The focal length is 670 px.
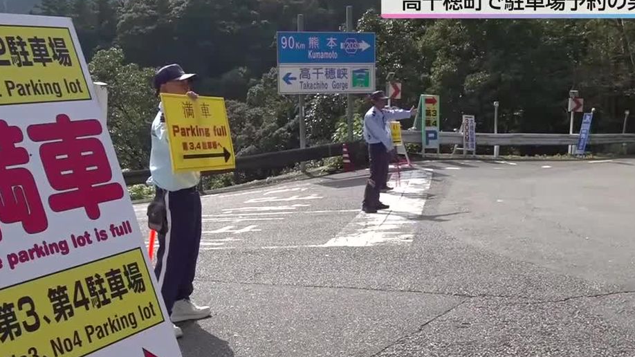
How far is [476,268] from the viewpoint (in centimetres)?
588

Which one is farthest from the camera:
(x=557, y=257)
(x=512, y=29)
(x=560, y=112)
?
(x=512, y=29)

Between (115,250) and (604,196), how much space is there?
3.18 m

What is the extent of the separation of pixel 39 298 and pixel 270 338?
220cm

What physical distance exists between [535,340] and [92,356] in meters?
2.70

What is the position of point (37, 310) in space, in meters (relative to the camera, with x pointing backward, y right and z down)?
(-2.26, -0.97, 0.46)

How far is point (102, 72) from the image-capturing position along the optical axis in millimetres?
33440

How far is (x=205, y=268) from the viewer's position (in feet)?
20.9

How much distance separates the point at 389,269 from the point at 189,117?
2638mm

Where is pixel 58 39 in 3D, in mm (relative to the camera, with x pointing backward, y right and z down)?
(-2641, -1037, -558)

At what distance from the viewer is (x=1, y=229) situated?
87.7 inches

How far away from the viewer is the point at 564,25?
1462 centimetres

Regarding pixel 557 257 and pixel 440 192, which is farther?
pixel 440 192

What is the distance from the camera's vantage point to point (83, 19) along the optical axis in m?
54.5

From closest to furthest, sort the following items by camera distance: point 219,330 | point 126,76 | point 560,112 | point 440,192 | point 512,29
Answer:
1. point 219,330
2. point 440,192
3. point 560,112
4. point 512,29
5. point 126,76

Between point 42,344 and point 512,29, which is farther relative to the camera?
point 512,29

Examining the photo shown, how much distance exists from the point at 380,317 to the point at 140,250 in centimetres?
231

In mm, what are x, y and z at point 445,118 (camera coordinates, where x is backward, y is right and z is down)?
(-25090, 4699, -2208)

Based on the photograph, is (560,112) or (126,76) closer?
(560,112)

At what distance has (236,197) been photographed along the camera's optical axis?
43.4 feet

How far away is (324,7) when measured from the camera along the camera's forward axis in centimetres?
5347

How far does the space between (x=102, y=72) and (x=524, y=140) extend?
74.7ft

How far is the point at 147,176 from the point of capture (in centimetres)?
1507
